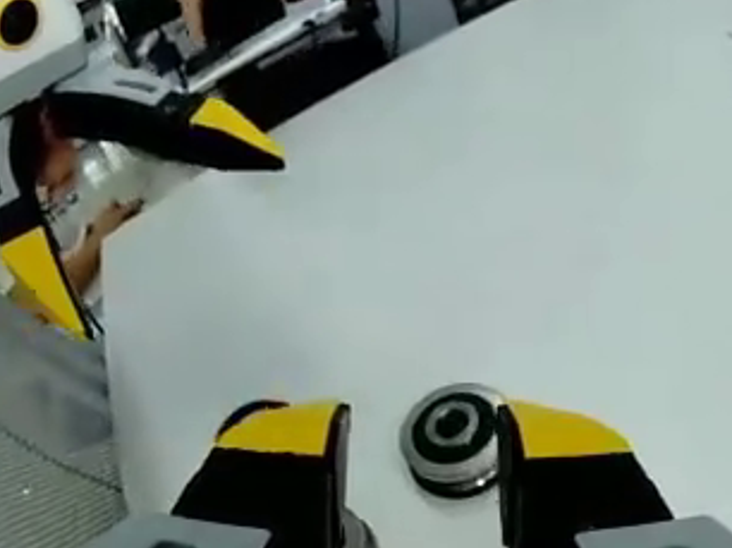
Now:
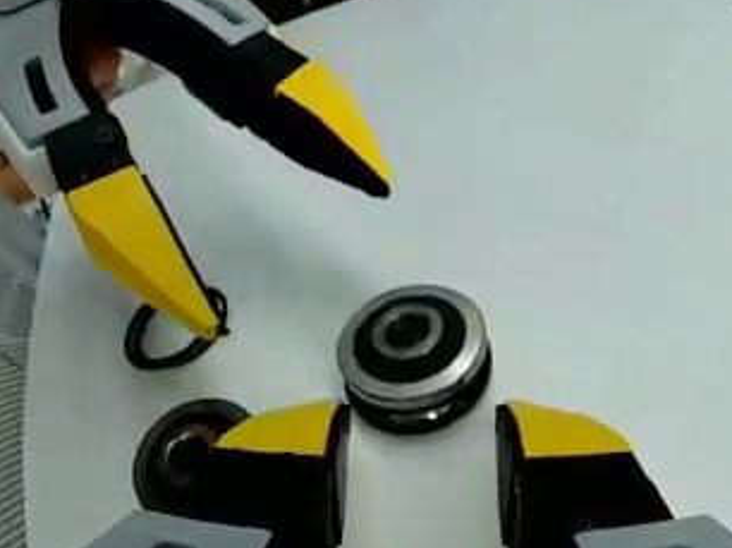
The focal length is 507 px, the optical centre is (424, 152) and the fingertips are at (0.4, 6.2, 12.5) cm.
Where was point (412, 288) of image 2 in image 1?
[455, 386]
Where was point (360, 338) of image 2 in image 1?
[416, 430]
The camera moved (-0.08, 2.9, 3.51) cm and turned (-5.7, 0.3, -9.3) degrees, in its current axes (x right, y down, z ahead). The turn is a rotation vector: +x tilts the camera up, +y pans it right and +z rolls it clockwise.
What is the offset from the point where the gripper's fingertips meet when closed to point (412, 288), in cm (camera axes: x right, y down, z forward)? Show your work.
In image 1: (455, 386)
Lens distortion: too large to triangulate
Depth ≈ 14.7 cm
Right of the camera = (x - centre x) · depth / focal length = (412 - 424) · 14.7 / 507 = -0.3 cm
Down from the camera = (y - centre y) · depth / focal length = (288 - 152) · 14.7 / 507 = 3.9 cm
Offset = (right, down, depth) - fingertips = (-0.3, 3.9, 14.7) - (0.4, 6.2, 12.5) = (-0.7, -2.3, 2.2) cm
Between the fingers? no
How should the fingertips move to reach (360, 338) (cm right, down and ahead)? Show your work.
In image 1: (416, 430)
Lens distortion: too large to triangulate
Depth ≈ 13.4 cm
Right of the camera ≈ -1.8 cm
Down from the camera ≈ 5.2 cm
Offset = (right, down, depth) - fingertips = (-1.8, 5.2, 13.4) - (0.4, 6.2, 12.5) = (-2.2, -1.0, 0.9) cm
Between the fingers? maybe
